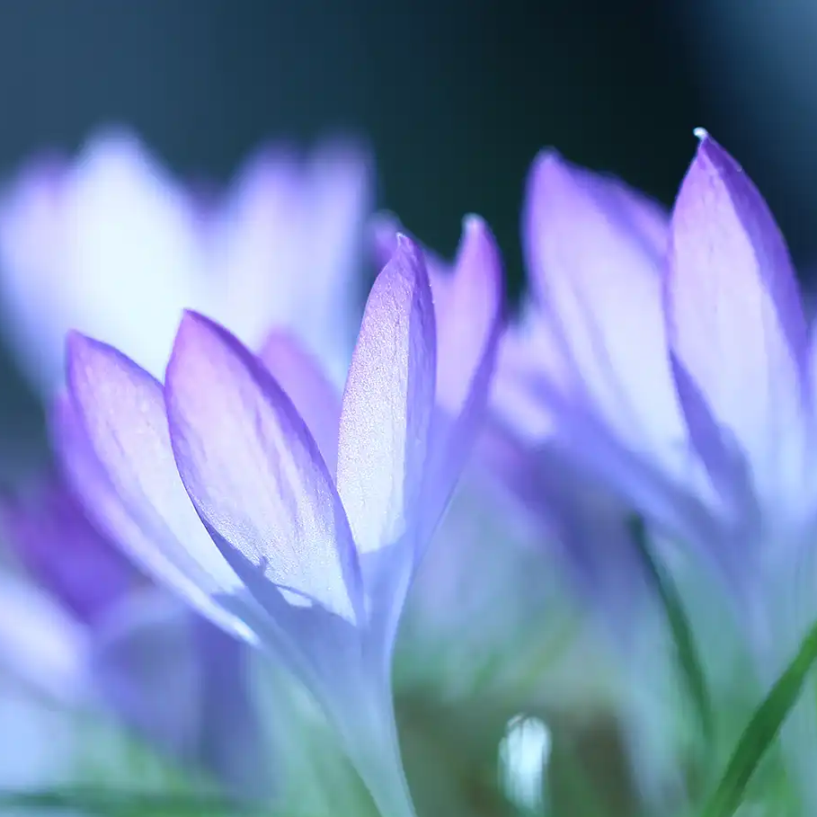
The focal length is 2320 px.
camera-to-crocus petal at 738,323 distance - 24 centimeters
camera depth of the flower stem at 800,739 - 26 centimeters
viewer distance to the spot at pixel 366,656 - 25 centimeters
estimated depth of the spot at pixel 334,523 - 23 centimeters
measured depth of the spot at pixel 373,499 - 24 centimeters
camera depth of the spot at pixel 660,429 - 26 centimeters
